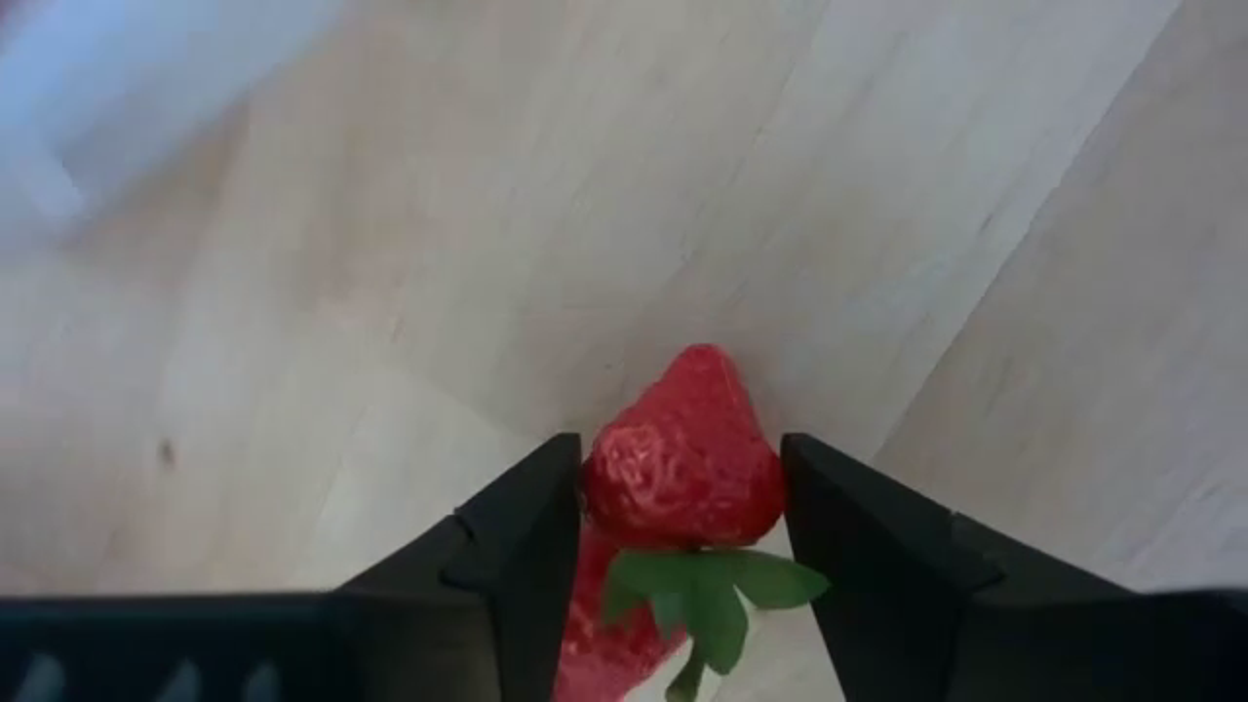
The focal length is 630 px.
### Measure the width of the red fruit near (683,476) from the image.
29 mm.

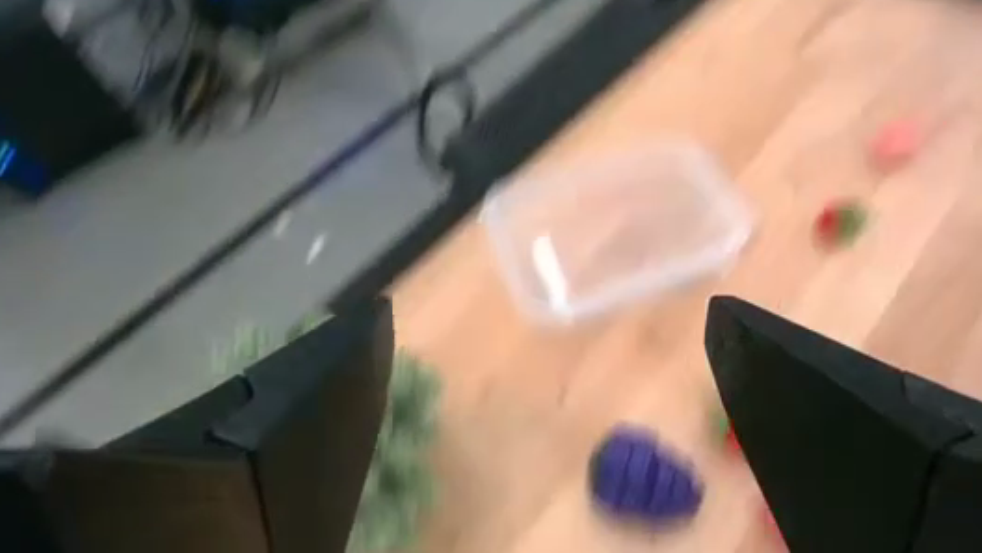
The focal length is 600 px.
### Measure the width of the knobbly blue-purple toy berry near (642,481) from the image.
59 mm.

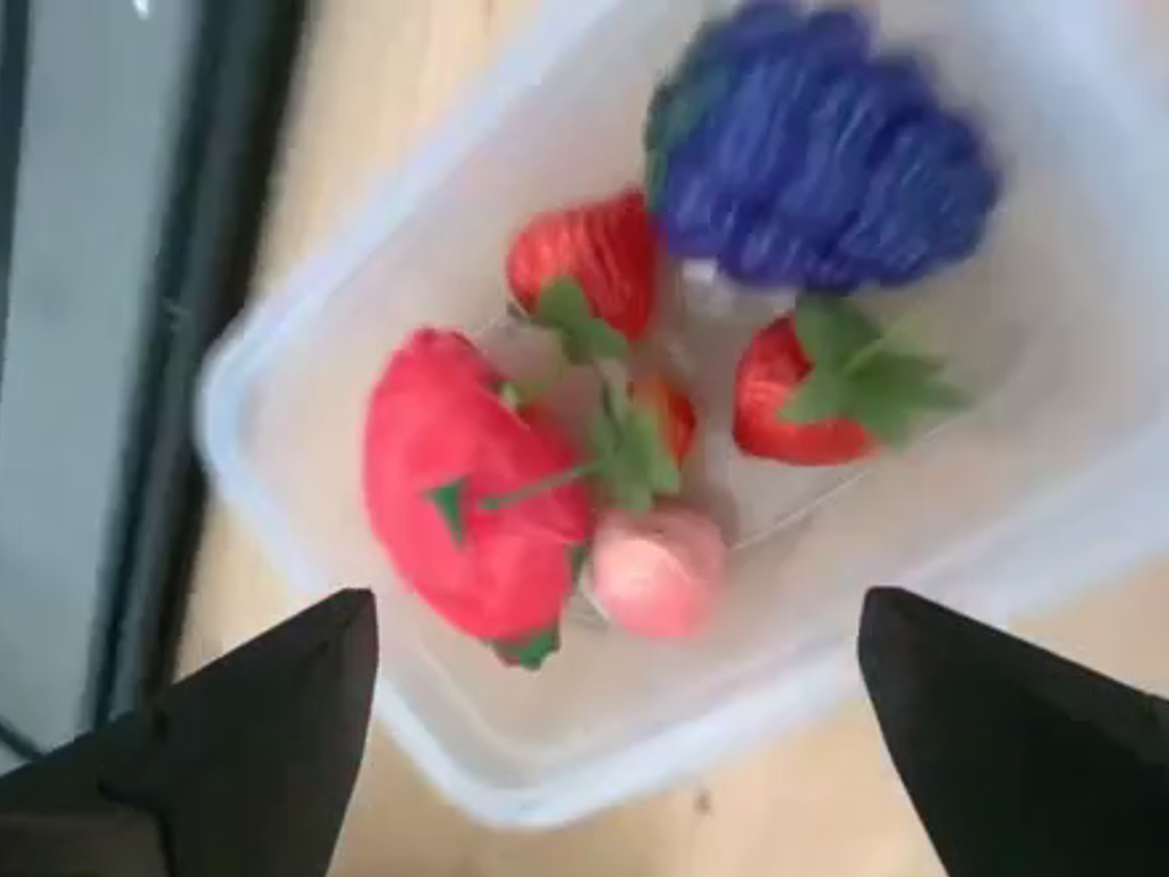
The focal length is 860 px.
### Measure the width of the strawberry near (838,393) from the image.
34 mm.

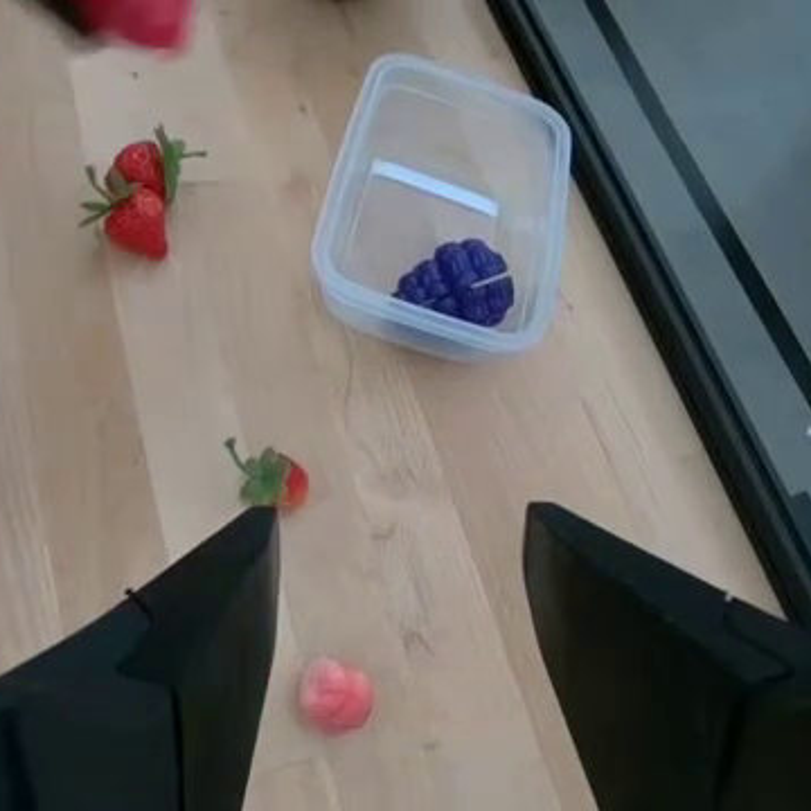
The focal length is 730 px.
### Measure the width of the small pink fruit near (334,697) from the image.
30 mm.

